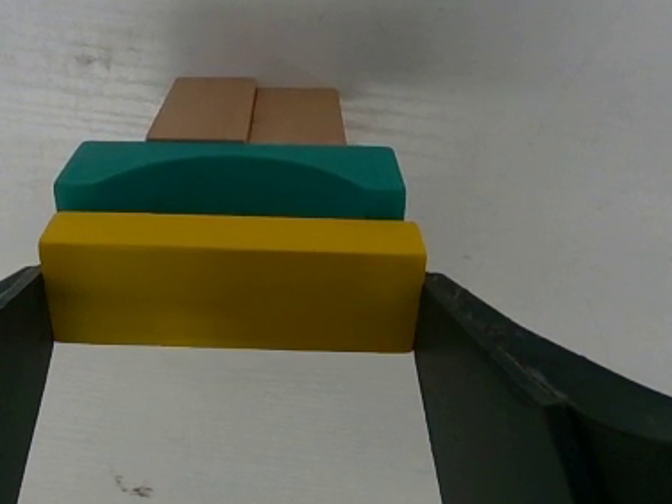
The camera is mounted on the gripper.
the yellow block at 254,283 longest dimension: 75 mm
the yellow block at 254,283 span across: 27 mm
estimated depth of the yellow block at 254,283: 139 mm
